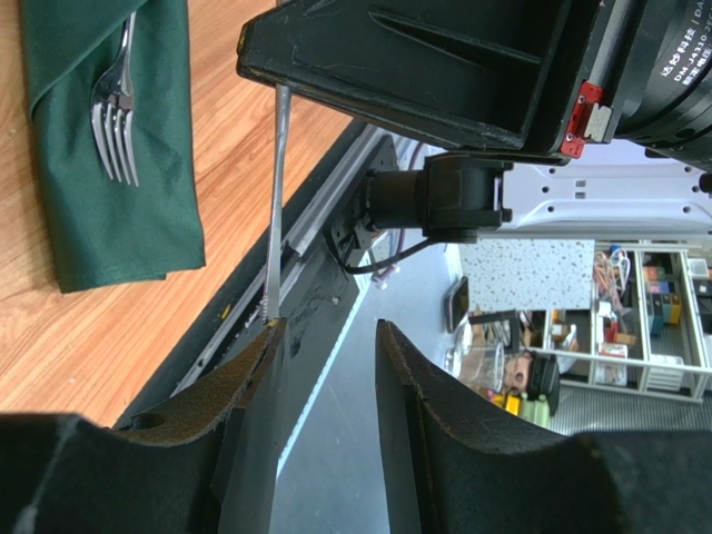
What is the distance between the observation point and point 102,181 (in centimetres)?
22.2

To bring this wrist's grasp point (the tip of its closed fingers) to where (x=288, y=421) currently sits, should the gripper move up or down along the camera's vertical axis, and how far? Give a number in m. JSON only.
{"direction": "down", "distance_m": 0.111}

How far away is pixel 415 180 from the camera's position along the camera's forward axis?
49.4 centimetres

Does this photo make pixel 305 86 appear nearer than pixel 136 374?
Yes

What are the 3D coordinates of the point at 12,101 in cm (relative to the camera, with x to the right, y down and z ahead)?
(-14.8, -7.1, 20.0)

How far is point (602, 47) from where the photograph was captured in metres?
0.130

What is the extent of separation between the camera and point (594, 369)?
13.133ft

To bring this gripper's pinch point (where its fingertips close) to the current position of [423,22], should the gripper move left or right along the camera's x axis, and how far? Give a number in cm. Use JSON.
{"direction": "right", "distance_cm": 2.6}

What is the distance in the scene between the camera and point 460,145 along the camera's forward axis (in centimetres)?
16.4

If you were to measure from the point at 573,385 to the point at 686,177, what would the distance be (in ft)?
13.360

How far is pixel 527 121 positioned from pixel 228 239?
0.242 metres

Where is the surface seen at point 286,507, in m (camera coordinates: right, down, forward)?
(-0.060, 0.208, 0.408)

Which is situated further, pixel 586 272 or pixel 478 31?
pixel 586 272

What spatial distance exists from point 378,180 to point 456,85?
373 millimetres

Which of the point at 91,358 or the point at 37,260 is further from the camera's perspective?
the point at 91,358

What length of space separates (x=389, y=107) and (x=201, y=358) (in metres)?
0.238

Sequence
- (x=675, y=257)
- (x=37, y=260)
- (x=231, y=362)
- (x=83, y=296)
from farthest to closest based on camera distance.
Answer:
1. (x=675, y=257)
2. (x=83, y=296)
3. (x=37, y=260)
4. (x=231, y=362)

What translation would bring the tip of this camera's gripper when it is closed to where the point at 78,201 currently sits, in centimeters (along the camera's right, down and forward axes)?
(-11.8, -4.9, 6.2)

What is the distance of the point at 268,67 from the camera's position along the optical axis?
0.124 metres

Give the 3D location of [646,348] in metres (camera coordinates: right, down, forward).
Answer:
(2.303, 0.651, 3.882)

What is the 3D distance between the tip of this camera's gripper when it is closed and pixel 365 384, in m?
0.423

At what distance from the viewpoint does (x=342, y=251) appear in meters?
0.476

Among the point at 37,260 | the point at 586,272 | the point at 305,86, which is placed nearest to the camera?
the point at 305,86

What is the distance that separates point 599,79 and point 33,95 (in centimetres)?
21.6

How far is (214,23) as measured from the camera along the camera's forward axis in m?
0.313

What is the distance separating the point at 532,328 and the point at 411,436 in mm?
4448

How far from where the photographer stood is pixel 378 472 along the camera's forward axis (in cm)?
61.0
